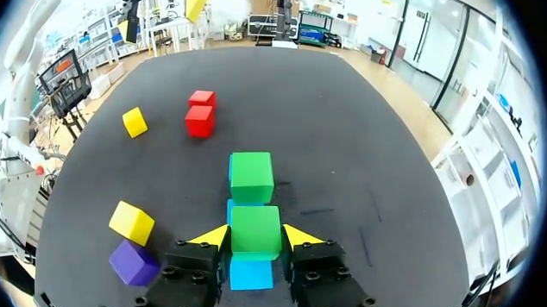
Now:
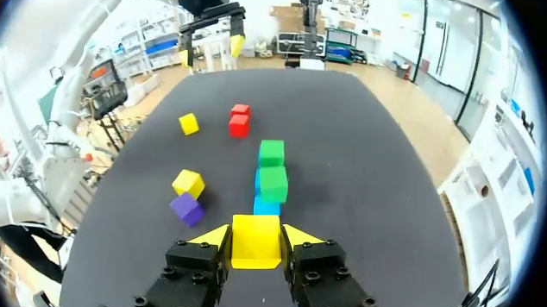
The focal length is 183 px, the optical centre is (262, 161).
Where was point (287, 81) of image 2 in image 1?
[260, 62]
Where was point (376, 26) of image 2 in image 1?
[353, 11]
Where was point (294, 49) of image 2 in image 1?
[266, 31]
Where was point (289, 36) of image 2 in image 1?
[261, 18]
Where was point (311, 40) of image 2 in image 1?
[284, 21]
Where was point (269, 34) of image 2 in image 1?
[240, 17]
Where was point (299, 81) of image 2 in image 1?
[275, 62]
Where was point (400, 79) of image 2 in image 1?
[375, 64]
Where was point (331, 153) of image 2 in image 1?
[328, 156]
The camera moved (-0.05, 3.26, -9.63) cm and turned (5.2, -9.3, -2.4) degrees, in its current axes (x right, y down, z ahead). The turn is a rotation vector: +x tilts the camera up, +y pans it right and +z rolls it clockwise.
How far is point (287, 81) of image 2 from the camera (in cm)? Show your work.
Match in image 1: (260, 62)
Lens distortion: too large to triangulate
Depth ≈ 53.2 cm
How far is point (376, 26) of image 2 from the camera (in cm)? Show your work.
Match in image 1: (353, 11)
Lens distortion: too large to triangulate
Depth ≈ 300.3 cm
